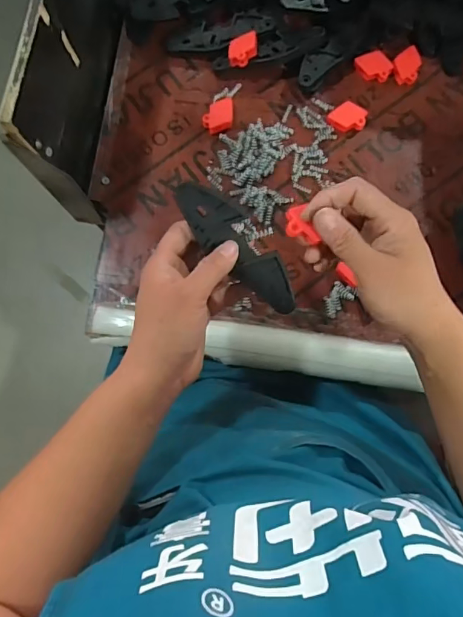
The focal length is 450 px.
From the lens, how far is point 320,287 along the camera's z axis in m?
0.49

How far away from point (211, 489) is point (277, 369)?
0.19 meters

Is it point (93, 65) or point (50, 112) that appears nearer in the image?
point (50, 112)

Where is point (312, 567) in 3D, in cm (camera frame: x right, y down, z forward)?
(3.5, 11.3, 19.7)

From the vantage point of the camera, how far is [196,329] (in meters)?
0.32

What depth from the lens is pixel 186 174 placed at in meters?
0.51

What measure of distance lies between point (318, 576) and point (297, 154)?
43.1 centimetres

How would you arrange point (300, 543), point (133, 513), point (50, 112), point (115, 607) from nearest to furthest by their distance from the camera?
point (115, 607) < point (300, 543) < point (133, 513) < point (50, 112)

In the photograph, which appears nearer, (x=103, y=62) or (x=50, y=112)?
(x=50, y=112)

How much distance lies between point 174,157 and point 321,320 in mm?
249

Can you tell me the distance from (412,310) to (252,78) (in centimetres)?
36.1

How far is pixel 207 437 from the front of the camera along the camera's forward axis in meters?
0.39

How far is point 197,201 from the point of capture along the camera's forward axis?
33.6 centimetres

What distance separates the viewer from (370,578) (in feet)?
0.59

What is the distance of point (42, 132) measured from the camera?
419mm

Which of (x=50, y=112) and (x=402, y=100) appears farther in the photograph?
(x=402, y=100)

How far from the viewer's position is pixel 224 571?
0.20 m

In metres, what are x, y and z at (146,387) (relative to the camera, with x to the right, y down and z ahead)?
(-0.058, 0.054, 0.307)

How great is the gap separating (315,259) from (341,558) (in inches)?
8.51

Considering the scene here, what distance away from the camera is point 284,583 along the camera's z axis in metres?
0.20

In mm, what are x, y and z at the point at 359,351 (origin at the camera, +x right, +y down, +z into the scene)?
(133, 44, 470)

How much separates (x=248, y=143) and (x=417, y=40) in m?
0.23

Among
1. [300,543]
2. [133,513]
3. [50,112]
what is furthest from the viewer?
[50,112]
